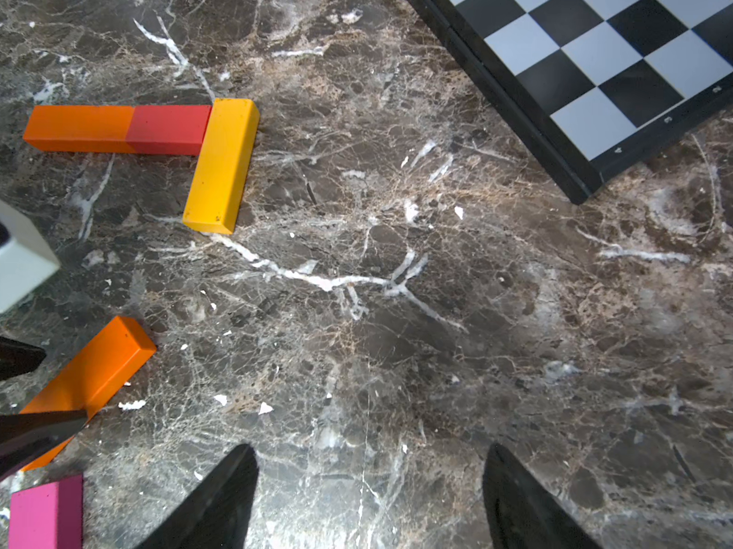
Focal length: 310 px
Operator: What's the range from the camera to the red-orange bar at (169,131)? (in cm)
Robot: The red-orange bar at (169,131) sits about 22.2 centimeters away.
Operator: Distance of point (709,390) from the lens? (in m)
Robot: Approximately 0.160 meters.
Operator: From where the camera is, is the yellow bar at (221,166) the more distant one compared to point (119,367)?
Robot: yep
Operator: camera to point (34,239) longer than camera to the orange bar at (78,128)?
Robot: nope
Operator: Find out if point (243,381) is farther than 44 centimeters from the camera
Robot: nope
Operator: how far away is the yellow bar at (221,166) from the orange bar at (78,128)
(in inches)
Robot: Best guess: 4.9 inches.
